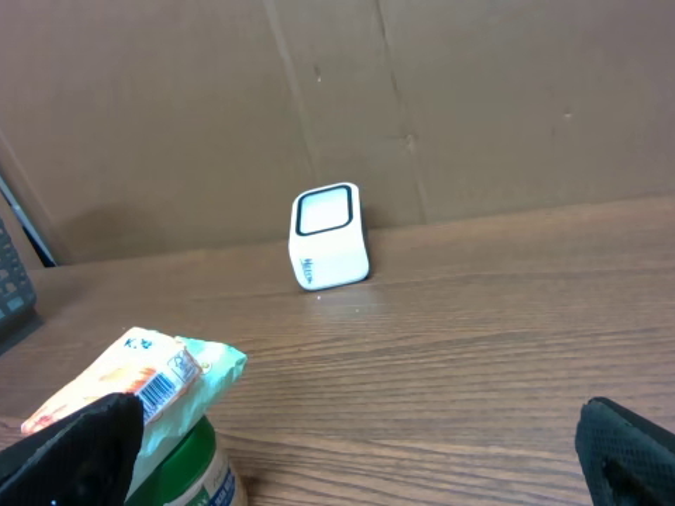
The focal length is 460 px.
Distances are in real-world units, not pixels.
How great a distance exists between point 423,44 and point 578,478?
1.566 ft

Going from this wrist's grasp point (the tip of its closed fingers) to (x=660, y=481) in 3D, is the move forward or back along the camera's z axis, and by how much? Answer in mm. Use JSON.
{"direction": "back", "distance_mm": 28}

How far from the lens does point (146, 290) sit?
71.3 centimetres

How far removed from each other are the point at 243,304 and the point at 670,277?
1.503ft

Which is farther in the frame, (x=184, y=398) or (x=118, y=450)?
(x=184, y=398)

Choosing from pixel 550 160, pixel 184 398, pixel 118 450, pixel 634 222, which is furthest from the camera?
pixel 550 160

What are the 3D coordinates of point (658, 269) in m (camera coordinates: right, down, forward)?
(0.298, 0.015, 0.404)

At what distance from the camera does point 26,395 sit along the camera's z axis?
0.526 m

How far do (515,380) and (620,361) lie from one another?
77 millimetres

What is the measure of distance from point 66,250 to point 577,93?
0.974m

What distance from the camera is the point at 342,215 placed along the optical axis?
555 millimetres

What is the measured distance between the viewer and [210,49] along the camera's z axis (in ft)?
2.105

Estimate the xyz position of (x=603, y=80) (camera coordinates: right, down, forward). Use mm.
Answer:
(299, -193, 492)

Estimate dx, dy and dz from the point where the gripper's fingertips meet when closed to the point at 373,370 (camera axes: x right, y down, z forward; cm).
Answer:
(2.7, 6.7, 30.0)

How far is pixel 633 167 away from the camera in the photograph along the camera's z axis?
0.523 m

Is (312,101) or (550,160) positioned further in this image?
(312,101)

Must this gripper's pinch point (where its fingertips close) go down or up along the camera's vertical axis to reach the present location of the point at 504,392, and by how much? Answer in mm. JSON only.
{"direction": "down", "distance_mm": 69}

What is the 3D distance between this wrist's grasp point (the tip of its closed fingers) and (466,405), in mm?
264

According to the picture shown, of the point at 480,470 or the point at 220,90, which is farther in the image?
the point at 220,90

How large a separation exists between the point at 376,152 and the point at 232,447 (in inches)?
16.47

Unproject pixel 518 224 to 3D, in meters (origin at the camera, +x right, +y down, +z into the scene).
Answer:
(0.229, -0.036, 0.564)

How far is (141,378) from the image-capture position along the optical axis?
0.244 meters

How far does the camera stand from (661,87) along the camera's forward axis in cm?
47.6

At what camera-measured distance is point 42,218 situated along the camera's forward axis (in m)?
0.949

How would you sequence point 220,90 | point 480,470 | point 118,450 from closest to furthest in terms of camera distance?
point 118,450 < point 480,470 < point 220,90

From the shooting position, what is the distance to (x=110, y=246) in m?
0.918

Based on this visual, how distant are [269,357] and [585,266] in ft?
1.079
